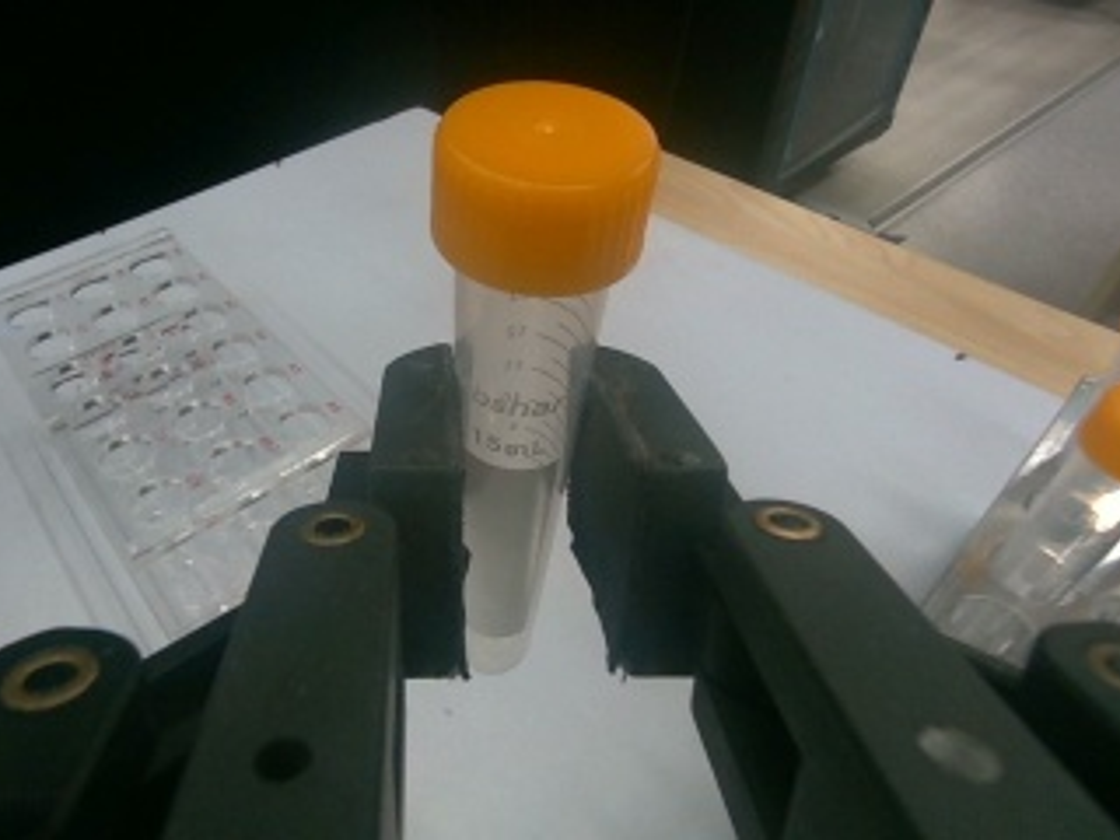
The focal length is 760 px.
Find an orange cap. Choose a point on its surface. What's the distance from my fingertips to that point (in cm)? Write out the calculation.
Where the fingertips would meet: at (521, 464), depth ≈ 11.2 cm
Orange cap: at (547, 148), depth ≈ 5.9 cm
Ahead = object depth − fingertip depth = 5.9 − 11.2 = -5.3 cm
Right of the fingertips ≈ -0.2 cm
Down from the fingertips ≈ -2.8 cm
Straight-line distance = √(ahead² + right² + down²) = √((-5.3)² + (-0.2)² + (-2.8)²) = 6.0 cm
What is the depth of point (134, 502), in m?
0.22
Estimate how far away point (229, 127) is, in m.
0.75
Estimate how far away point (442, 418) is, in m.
0.09
